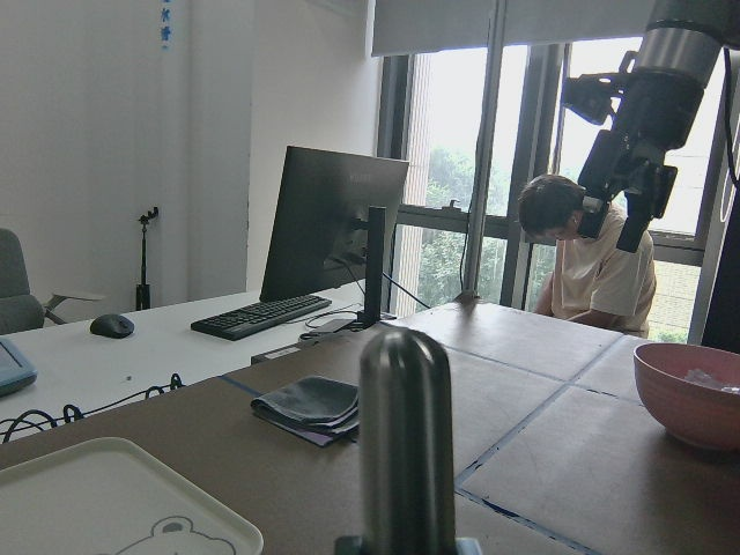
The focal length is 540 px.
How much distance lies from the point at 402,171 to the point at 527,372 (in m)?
0.746

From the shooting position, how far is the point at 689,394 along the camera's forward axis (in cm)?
65.0

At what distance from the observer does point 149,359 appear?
1.137m

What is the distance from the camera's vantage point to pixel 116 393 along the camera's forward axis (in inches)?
37.88

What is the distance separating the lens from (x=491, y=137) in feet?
4.275

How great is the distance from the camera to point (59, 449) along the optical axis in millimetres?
582

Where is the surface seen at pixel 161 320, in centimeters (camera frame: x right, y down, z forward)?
(-54.9, 10.5, 141.3)

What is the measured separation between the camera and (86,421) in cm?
64.9

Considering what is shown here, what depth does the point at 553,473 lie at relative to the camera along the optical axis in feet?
1.994

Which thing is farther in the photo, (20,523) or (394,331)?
(20,523)

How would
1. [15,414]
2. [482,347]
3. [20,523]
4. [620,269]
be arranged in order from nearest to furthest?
[20,523]
[15,414]
[482,347]
[620,269]

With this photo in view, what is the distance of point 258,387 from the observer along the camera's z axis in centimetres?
78.3

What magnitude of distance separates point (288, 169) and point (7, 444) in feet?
2.151

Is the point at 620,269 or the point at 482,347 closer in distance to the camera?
the point at 482,347

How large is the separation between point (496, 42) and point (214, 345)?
0.965 meters

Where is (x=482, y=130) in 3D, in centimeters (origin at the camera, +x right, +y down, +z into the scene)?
(27.2, -36.5, 130.4)

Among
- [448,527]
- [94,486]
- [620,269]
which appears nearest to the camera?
[448,527]

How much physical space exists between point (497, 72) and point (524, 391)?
2.606 feet

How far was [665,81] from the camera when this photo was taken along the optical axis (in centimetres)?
52.1

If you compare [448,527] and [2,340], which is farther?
[2,340]

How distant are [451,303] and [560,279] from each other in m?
0.937

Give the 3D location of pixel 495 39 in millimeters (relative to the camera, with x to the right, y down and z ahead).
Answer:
(291, -562, 1253)

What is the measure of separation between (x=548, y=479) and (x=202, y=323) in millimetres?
983
